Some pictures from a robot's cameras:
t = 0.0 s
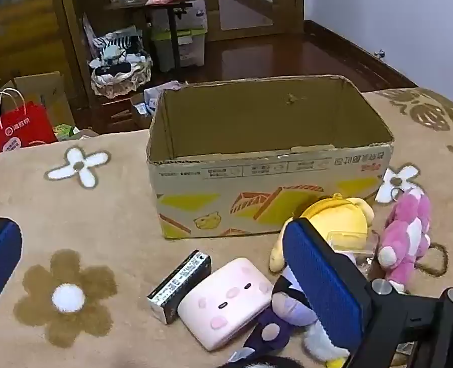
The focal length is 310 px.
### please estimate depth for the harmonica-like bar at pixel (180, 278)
Maybe 25.6 centimetres.

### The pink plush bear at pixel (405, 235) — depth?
I'd estimate 27.0 centimetres.

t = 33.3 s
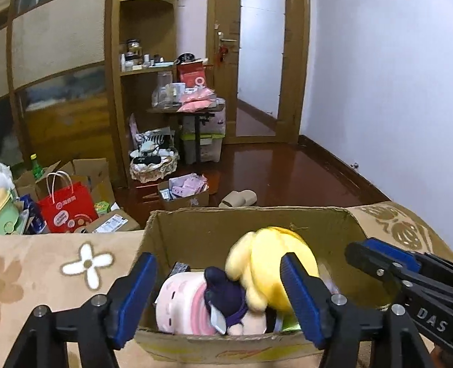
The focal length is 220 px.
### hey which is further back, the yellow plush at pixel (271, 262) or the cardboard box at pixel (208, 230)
The cardboard box, it's more distant.

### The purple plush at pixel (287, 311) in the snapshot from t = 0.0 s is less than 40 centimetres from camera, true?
yep

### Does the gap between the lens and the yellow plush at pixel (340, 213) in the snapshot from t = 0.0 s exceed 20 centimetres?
yep

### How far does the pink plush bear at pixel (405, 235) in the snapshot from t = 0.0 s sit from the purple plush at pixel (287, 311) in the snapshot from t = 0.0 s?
The distance is about 14.6 centimetres.

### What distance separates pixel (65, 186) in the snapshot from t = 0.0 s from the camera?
Its depth is about 38.7 centimetres.

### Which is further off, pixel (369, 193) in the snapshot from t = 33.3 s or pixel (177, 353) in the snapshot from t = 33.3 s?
My answer is pixel (369, 193) in the snapshot from t = 33.3 s.

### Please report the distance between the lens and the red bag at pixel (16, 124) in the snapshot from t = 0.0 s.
It's roughly 78.7 centimetres from the lens.

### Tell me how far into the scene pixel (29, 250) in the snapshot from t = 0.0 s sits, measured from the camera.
Roughly 31.1 centimetres.

